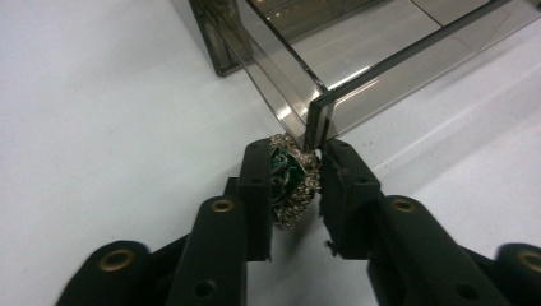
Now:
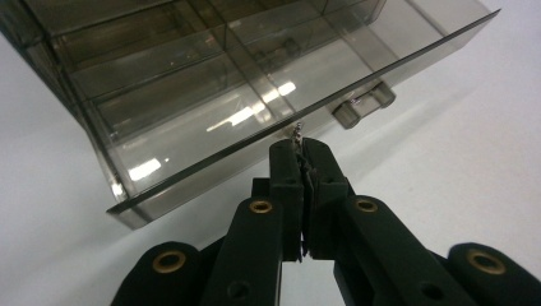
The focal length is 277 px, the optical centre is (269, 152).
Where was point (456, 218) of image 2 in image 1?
out of view
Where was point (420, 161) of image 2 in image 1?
out of view
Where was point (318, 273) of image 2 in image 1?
[474, 219]
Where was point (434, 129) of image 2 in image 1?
out of view
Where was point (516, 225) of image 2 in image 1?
out of view
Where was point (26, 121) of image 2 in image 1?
[152, 56]
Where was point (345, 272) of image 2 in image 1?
on the gripper
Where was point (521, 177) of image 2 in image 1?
out of view
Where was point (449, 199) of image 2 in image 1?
out of view
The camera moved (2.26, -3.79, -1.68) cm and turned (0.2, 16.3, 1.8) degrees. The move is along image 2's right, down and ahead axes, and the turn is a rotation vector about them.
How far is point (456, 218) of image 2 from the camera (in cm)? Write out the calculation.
Same point in image 1: out of view, so can't triangulate
Depth ≈ 16.7 cm
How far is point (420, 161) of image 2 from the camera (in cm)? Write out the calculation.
Same point in image 1: out of view, so can't triangulate
Depth ≈ 18.3 cm
